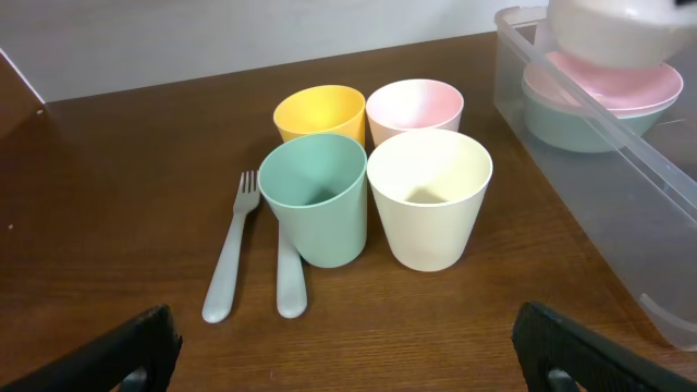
### Estimate the camera's range to the pale green bowl seen at x=577, y=128. A rough figure will do.
253 millimetres

### You're trying to reach the pale green bowl seen at x=577, y=128. Move left or right?
right

